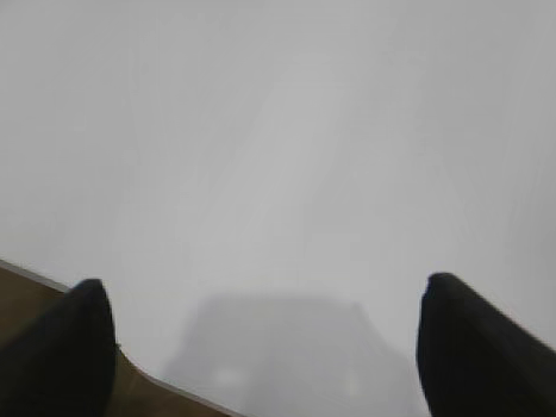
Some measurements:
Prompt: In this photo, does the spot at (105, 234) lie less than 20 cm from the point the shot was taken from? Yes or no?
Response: no

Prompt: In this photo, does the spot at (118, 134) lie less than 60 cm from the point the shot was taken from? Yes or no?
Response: yes

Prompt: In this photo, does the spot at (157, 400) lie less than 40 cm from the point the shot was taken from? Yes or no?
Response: yes

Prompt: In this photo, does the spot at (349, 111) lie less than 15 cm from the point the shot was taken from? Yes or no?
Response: no

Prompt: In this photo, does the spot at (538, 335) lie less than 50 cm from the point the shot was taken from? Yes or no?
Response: yes

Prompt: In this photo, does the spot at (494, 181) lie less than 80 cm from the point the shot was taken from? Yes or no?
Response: yes

